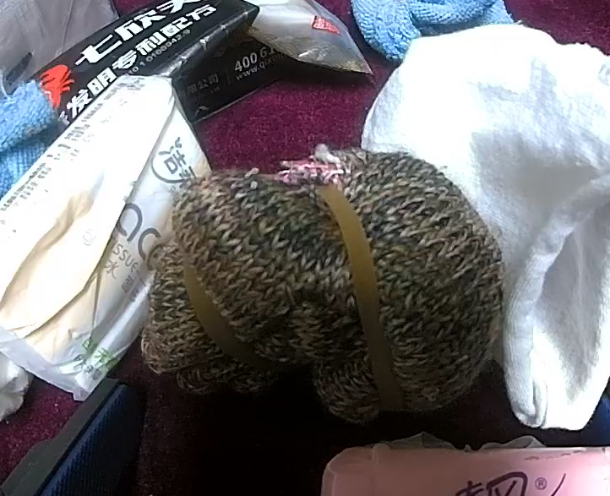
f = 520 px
Would you say the surface at [471, 44] sits under 200 mm away from the camera? -> Yes
closest to cam between the surface at [454, 340] and the surface at [77, 113]? -> The surface at [454, 340]
Depth reading at the surface at [253, 189]? -> 86 mm
Depth reading at the surface at [607, 223]? -> 70 mm
